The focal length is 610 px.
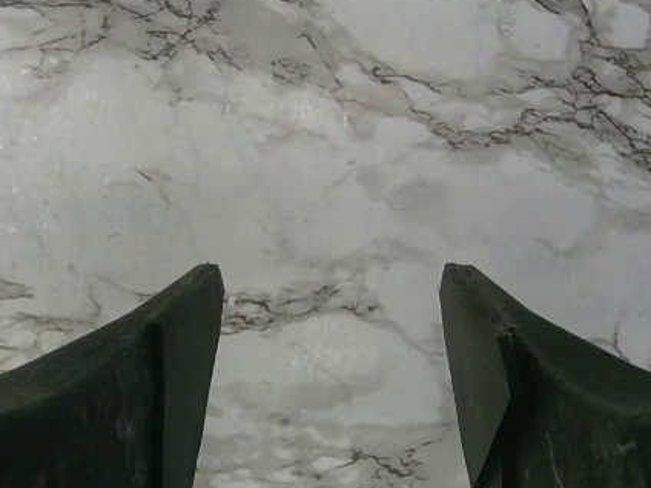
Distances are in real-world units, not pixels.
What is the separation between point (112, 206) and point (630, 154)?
22.9 centimetres

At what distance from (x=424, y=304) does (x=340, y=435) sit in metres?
0.068

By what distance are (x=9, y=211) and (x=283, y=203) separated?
107mm

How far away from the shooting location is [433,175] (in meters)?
0.261

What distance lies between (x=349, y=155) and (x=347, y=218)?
1.06 inches

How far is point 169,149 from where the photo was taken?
0.811ft

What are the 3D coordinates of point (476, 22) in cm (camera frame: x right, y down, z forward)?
(6.6, -9.7, 25.4)

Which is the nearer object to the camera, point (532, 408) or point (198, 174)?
point (532, 408)

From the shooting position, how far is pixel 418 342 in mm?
270

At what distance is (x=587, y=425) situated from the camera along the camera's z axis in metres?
0.061

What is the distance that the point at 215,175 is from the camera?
0.250 m

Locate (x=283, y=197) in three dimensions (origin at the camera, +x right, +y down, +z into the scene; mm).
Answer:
(-18, -20, 255)

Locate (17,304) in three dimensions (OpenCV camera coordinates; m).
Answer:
(-0.122, 0.024, 0.249)

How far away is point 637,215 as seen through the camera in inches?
10.79

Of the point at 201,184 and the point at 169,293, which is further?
the point at 201,184

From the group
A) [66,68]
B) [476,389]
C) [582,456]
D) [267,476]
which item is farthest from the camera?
[267,476]

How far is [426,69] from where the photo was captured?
25.4 centimetres

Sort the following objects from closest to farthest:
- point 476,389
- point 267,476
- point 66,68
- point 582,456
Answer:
point 582,456, point 476,389, point 66,68, point 267,476

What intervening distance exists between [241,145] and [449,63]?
0.096 meters

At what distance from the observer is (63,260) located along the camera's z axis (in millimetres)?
248

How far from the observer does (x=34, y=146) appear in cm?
24.1

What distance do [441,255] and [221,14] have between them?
0.138m

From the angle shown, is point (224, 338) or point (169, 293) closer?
point (169, 293)
